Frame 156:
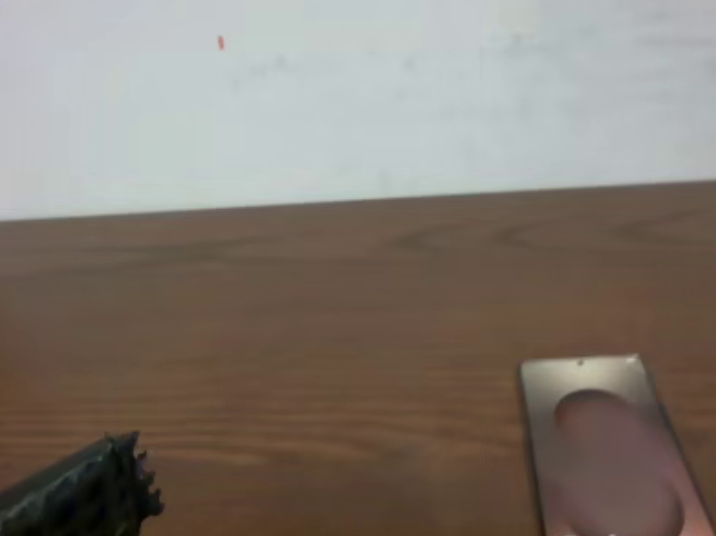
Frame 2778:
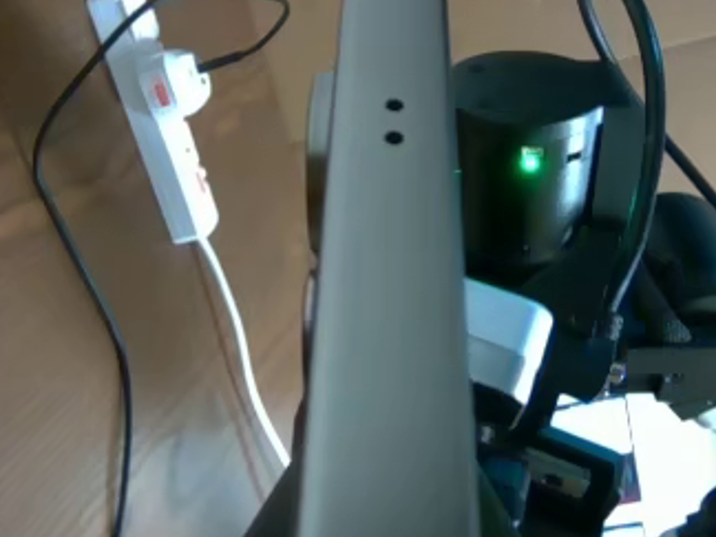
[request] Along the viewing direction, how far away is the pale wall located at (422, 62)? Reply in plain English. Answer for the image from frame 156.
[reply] The camera is separated from the pale wall located at (422, 62) by 56.1 centimetres.
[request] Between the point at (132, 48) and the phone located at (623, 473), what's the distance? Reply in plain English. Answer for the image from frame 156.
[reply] The distance of the point at (132, 48) from the phone located at (623, 473) is about 55.9 centimetres.
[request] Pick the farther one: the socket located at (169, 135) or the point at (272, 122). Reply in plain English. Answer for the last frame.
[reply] Given the socket located at (169, 135) and the point at (272, 122), the farther one from the lens is the point at (272, 122).
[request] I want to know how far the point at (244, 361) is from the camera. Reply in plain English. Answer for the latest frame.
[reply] Along the camera's viewing axis, the point at (244, 361) is 67.5 centimetres out.
